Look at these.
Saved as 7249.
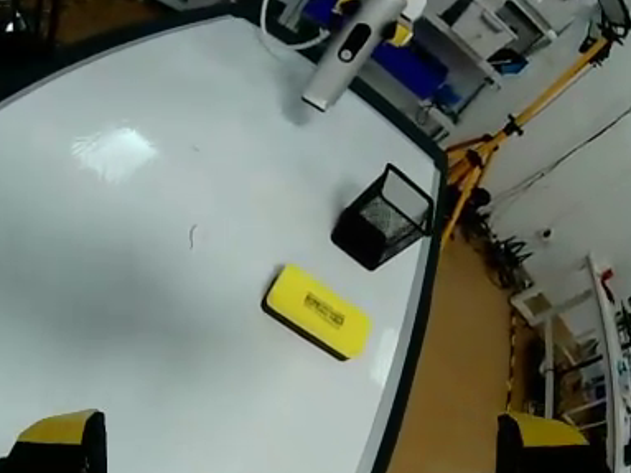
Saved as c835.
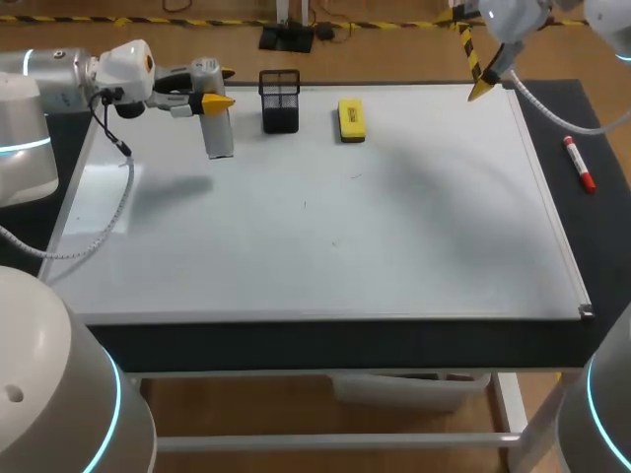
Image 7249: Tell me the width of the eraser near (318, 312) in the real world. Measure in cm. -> 5.4
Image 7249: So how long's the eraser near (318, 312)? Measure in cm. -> 11.4
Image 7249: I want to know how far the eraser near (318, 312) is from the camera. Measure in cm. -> 33.5
